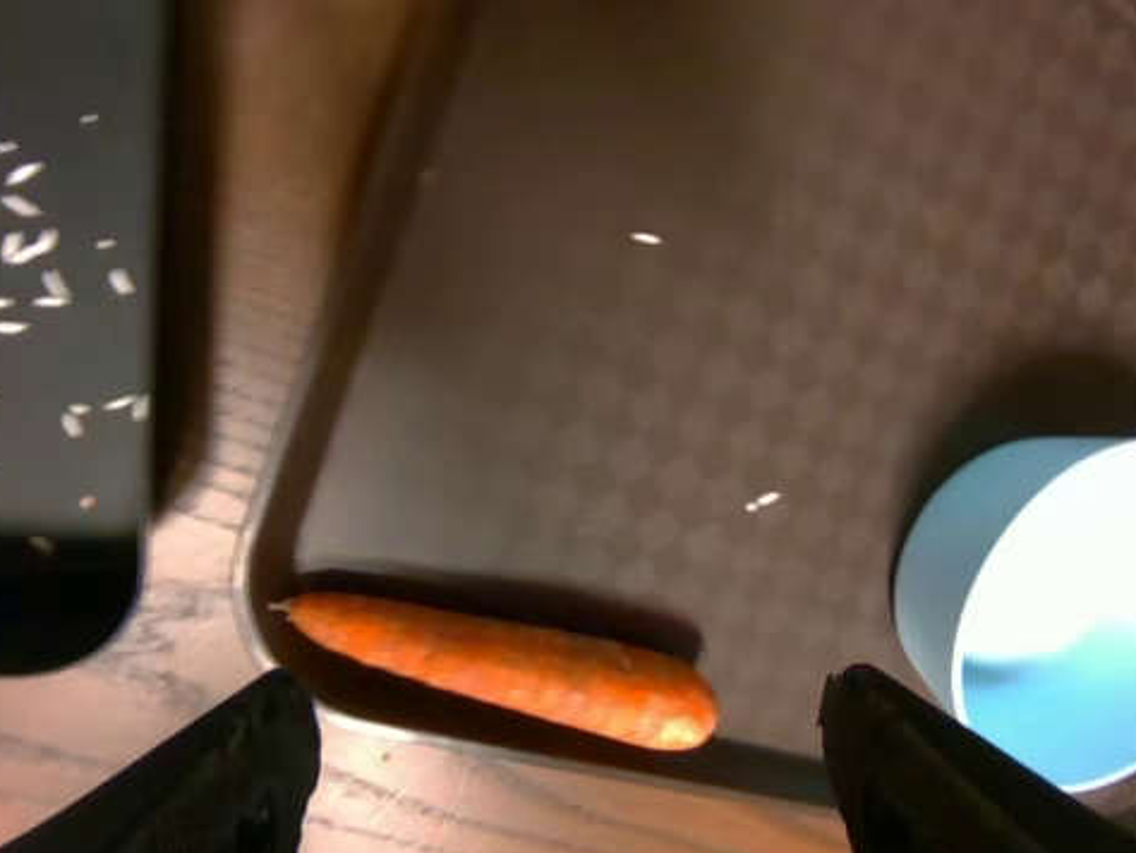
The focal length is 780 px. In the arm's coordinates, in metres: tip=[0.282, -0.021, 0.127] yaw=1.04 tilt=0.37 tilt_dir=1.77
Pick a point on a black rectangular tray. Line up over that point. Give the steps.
Black rectangular tray: at (789, 247)
Where the gripper would land: (431, 453)
Offset right in the image ~ 0.109 m
Offset up in the image ~ 0.058 m
Image right, in the arm's axes = (cos(yaw), sin(yaw)) = (cos(1.04), sin(1.04)) = (0.506, 0.862)
Image up, in the arm's axes = (-sin(yaw), cos(yaw)) = (-0.862, 0.506)
Move = offset right * image right + offset up * image up = 0.109 * (0.506, 0.862) + 0.058 * (-0.862, 0.506) = (0.005, 0.123) m
Goal = tip + move = (0.282, -0.021) + (0.005, 0.123) = (0.287, 0.102) m
Distance to move = sqrt(0.005**2 + 0.123**2) = 0.123 m
Lined up to begin with (within 0.02 m)? 0.123 >= 0.02, so no
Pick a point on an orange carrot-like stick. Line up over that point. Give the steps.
Orange carrot-like stick: at (583, 681)
Where the gripper would land: (431, 453)
Offset right in the image ~ 0.039 m
Offset up in the image ~ -0.065 m
Image right, in the arm's axes = (cos(yaw), sin(yaw)) = (cos(1.04), sin(1.04)) = (0.506, 0.862)
Image up, in the arm's axes = (-sin(yaw), cos(yaw)) = (-0.862, 0.506)
Move = offset right * image right + offset up * image up = 0.039 * (0.506, 0.862) + (-0.065) * (-0.862, 0.506) = (0.076, 0.001) m
Goal = tip + move = (0.282, -0.021) + (0.076, 0.001) = (0.358, -0.020) m
Distance to move = sqrt(0.076**2 + 0.001**2) = 0.076 m
Lined up to begin with (within 0.02 m)? 0.076 >= 0.02, so no
